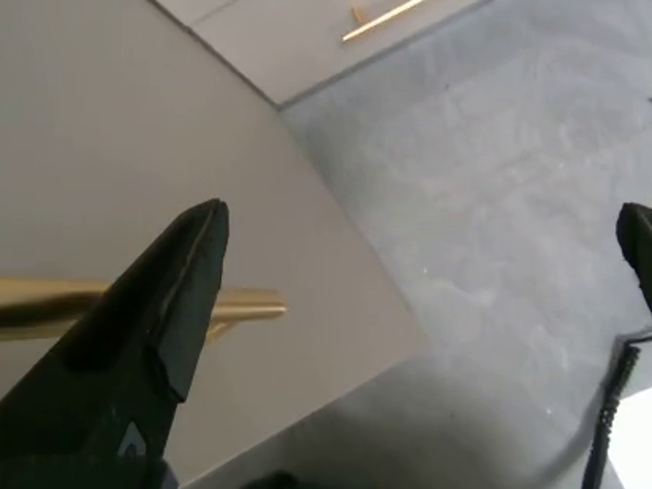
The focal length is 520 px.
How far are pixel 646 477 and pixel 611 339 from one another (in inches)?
7.53

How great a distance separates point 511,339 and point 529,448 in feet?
0.515

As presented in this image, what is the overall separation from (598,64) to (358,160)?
382 millimetres

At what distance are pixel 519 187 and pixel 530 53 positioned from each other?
0.204 meters

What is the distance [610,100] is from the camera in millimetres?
682

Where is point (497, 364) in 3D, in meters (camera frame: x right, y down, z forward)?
(0.246, 0.172, 0.715)

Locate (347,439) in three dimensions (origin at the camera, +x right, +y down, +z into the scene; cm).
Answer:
(3.4, 29.3, 78.2)

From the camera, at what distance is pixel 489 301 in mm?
721

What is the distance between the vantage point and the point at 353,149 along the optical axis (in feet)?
2.646

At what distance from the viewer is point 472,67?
2.462ft

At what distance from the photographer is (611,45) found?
0.690m

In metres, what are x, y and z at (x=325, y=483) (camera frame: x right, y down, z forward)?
(0.001, 0.361, 0.789)

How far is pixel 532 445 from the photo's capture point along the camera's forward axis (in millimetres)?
705

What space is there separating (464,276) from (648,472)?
0.364 metres

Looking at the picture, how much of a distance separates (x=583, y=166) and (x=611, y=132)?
0.204 feet

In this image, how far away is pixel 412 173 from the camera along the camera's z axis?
0.780m

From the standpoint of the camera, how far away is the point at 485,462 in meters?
0.724

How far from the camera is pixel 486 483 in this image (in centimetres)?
72.2
